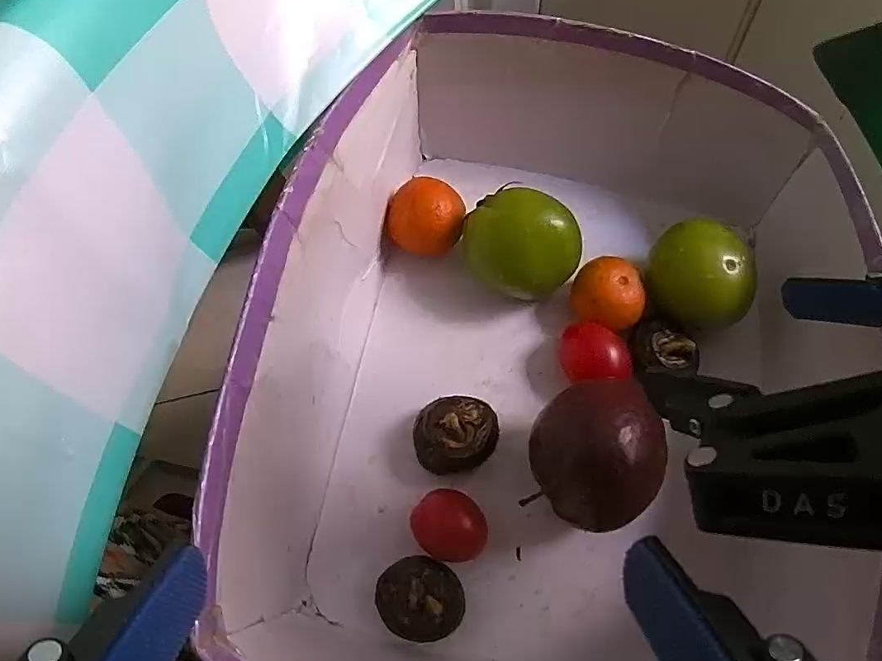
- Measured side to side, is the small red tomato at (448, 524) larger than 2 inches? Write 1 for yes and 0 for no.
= 0
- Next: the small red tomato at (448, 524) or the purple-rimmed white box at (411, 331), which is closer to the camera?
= small red tomato
